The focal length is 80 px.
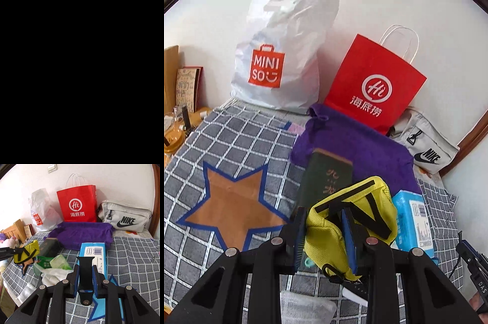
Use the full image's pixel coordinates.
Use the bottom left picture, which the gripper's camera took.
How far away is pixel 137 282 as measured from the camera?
177 mm

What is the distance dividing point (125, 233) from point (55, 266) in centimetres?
41.6

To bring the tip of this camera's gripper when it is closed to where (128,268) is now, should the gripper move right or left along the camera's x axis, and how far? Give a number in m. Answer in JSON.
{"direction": "right", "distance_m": 0.162}

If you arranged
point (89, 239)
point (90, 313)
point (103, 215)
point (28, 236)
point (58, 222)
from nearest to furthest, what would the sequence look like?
point (90, 313) < point (89, 239) < point (103, 215) < point (58, 222) < point (28, 236)

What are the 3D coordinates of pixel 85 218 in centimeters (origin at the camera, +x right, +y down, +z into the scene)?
(3.3, -16.4, 47.2)

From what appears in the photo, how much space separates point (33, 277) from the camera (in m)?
0.26

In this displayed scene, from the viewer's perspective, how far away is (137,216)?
1.096 ft

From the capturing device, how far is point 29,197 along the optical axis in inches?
13.71

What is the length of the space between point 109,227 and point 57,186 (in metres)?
0.51

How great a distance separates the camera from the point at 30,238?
52.6 centimetres

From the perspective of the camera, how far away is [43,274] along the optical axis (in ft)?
0.73

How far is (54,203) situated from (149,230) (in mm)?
857

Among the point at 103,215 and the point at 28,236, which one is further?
the point at 28,236

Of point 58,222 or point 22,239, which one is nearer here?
point 58,222

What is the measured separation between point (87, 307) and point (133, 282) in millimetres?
169

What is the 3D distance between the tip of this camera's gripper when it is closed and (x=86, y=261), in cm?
1.8

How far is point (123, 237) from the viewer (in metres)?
0.36

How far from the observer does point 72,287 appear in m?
0.07

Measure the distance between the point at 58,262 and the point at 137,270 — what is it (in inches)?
11.57

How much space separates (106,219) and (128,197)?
0.26m

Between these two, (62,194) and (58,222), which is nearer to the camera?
(62,194)

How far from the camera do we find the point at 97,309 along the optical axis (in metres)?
0.15

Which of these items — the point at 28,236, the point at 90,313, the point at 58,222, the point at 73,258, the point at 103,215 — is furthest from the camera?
the point at 28,236

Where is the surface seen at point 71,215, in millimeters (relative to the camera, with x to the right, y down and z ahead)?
(-60, -190, 489)

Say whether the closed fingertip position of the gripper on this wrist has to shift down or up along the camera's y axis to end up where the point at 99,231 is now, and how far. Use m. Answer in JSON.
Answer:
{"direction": "up", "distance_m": 0.115}

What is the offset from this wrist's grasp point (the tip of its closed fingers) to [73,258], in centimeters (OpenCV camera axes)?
(-4.0, 1.8, 19.1)

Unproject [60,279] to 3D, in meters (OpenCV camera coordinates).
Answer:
(-0.061, 0.104, 0.206)
